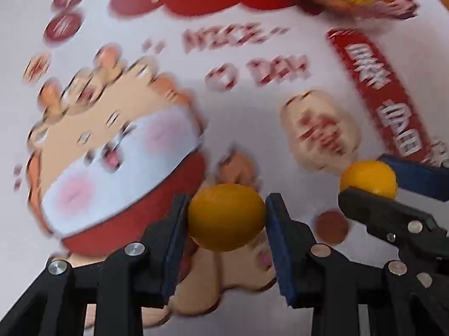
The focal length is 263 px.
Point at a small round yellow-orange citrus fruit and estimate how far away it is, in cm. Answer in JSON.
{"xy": [227, 216], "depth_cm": 10.2}
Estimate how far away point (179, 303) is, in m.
0.166
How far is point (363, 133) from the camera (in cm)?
24.3
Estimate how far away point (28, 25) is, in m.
0.258
